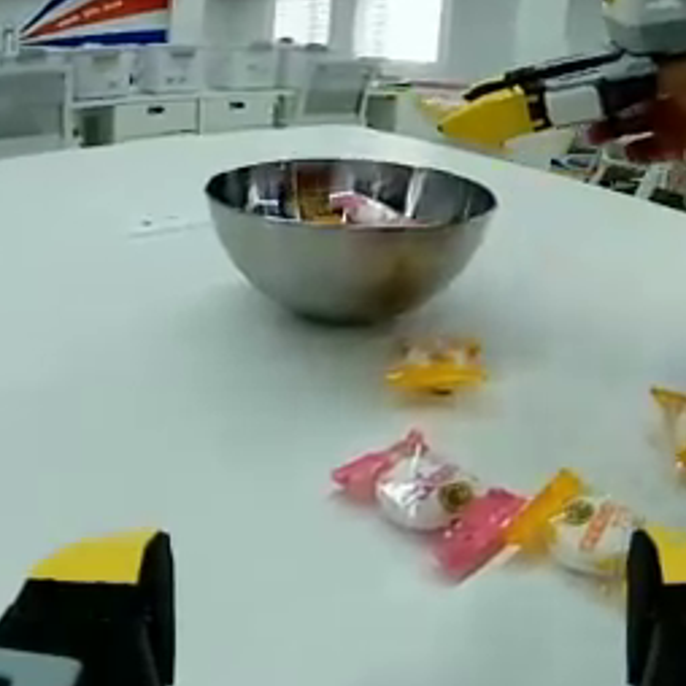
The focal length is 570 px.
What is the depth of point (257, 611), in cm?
17.1
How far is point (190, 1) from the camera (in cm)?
606.1
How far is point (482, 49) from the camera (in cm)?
429.1
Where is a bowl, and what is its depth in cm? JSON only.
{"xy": [349, 241], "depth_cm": 30.5}
